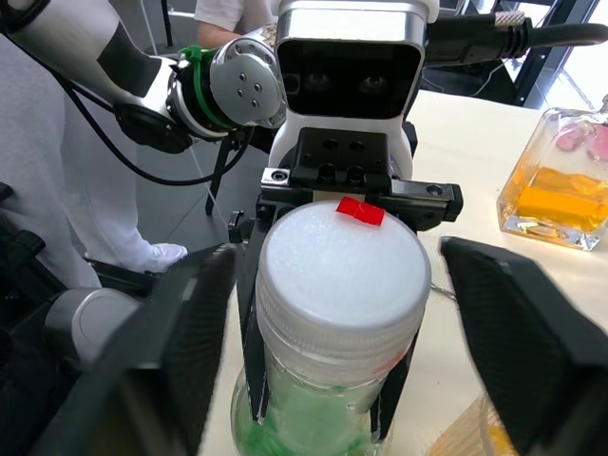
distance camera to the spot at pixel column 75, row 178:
83 cm
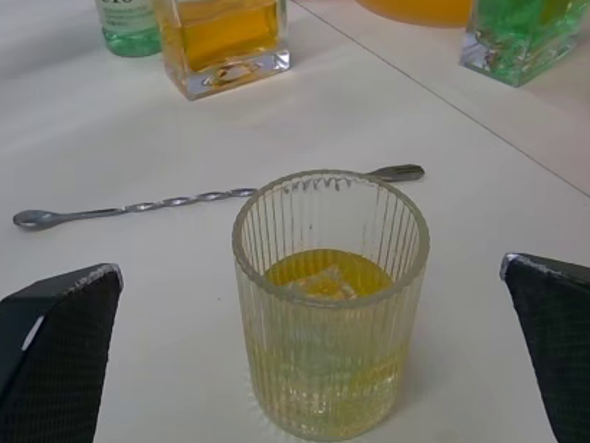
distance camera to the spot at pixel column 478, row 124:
41 cm
